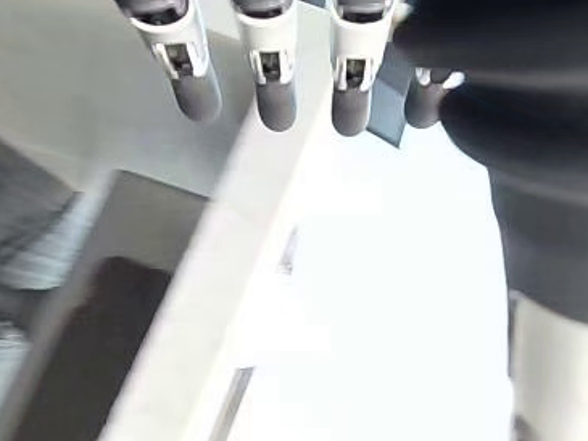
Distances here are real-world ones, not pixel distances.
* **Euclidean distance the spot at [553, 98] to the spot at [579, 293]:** 3.6 cm
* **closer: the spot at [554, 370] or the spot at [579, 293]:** the spot at [579, 293]
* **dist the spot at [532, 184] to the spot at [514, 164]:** 0.4 cm
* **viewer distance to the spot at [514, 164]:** 6.6 cm
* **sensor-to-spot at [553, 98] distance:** 5.8 cm
